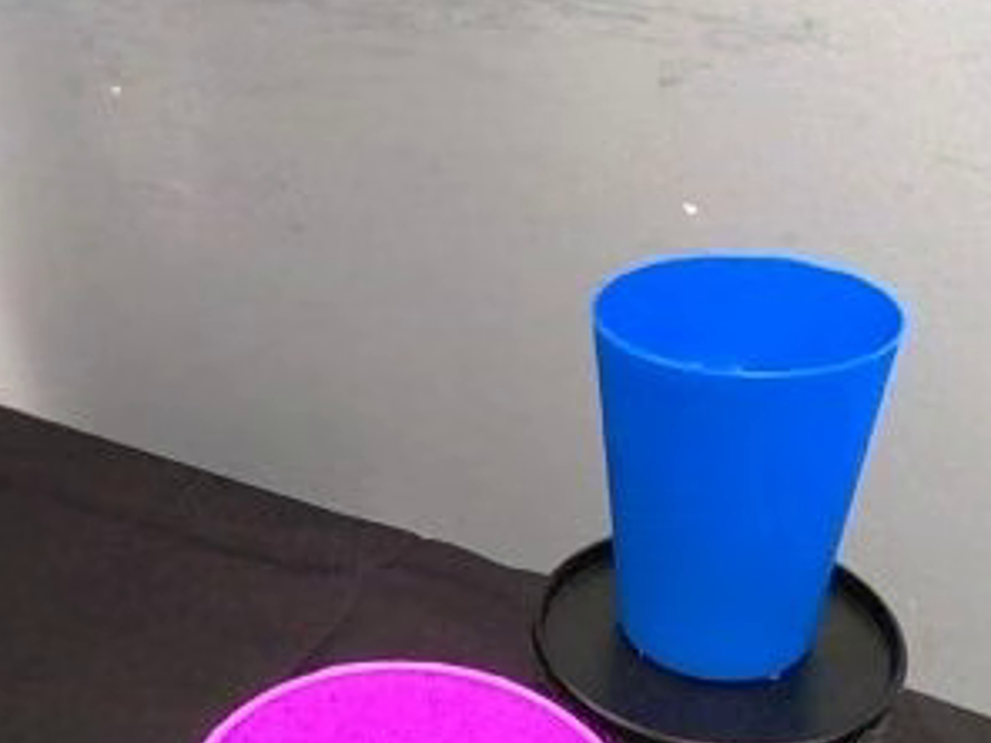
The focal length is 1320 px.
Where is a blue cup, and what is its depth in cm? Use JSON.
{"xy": [698, 450], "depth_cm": 26.2}
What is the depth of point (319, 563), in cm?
50.3
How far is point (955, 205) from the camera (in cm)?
62.6
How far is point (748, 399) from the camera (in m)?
0.25
